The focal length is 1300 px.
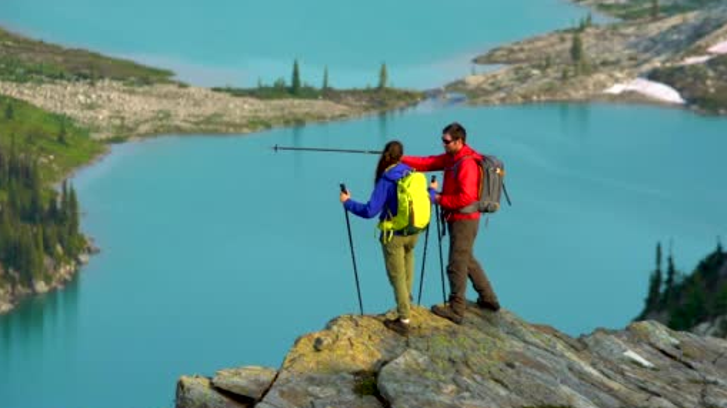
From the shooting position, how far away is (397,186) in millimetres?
31121

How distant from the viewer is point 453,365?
103 ft

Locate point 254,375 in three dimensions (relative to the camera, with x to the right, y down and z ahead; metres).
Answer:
(-2.58, 4.09, 30.79)

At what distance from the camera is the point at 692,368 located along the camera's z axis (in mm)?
36987

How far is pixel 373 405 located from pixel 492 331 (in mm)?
5131

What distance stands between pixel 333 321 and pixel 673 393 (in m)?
9.06

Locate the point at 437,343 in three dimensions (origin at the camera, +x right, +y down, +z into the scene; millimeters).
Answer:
(1841, 3451, 32066)

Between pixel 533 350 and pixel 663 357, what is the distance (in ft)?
19.7

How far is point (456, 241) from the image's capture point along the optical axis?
3255cm

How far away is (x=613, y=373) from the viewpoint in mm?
34317

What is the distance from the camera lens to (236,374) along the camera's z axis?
101 ft

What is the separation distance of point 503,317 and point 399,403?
21.0 feet

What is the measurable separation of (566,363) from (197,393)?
9.76 metres

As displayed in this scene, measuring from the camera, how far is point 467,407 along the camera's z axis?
97.3 feet

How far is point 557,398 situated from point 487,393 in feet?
6.07

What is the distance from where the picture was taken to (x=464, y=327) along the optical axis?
33.3 metres

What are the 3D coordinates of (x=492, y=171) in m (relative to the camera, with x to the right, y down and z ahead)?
(3.20, -0.80, 32.18)

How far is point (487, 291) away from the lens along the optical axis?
1357 inches
